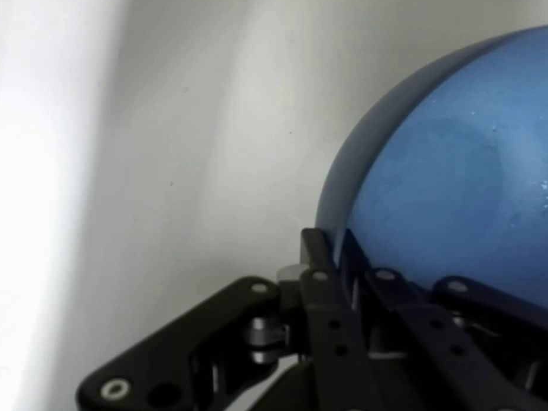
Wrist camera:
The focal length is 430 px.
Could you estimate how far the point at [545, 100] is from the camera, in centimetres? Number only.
17.6
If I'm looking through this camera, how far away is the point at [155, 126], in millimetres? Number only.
213
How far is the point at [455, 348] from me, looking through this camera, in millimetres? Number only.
91
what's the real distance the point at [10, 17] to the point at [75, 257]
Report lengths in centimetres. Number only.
8.9
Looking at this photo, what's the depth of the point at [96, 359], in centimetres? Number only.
22.1
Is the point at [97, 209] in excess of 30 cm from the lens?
No.
